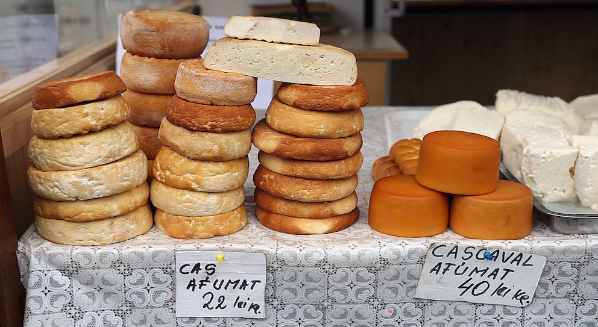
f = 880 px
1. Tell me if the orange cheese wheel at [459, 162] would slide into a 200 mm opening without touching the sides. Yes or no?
yes
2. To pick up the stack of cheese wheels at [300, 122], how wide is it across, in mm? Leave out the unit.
162
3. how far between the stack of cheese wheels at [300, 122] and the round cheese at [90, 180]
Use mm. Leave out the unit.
290
